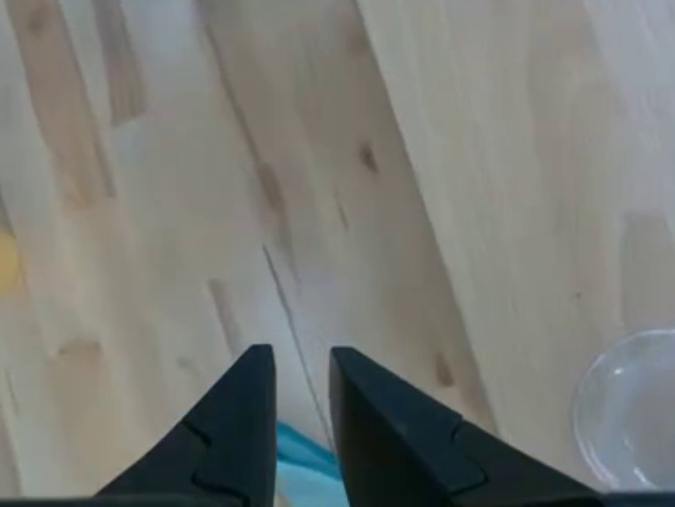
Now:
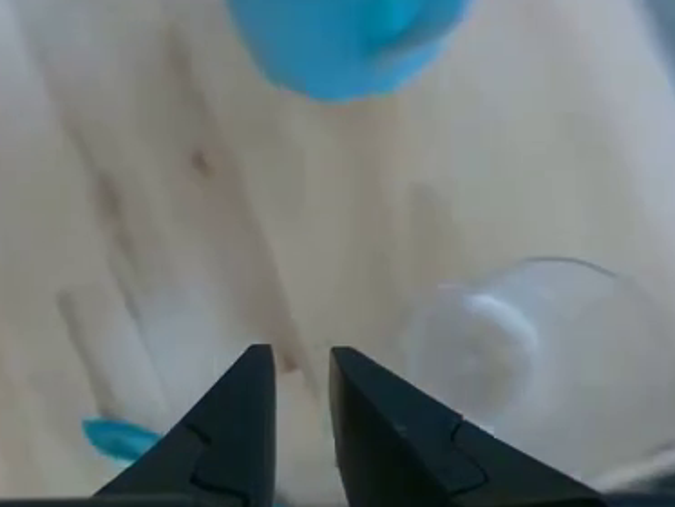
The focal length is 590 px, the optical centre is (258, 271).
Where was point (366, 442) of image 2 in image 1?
on the gripper
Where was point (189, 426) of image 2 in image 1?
on the gripper
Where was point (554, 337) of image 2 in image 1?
out of view
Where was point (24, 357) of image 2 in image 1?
[176, 340]
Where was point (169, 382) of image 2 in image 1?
[316, 382]
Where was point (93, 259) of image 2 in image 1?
[249, 250]
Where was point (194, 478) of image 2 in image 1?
on the gripper
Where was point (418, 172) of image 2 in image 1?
[644, 194]
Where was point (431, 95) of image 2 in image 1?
[670, 102]
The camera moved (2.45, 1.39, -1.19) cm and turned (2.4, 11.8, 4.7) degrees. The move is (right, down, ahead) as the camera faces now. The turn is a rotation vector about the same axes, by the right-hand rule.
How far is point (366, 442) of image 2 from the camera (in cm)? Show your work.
In image 1: it moves with the camera, so can't triangulate
Estimated depth ≈ 8.6 cm
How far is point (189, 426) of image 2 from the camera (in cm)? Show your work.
In image 1: it moves with the camera, so can't triangulate
Estimated depth ≈ 7.2 cm
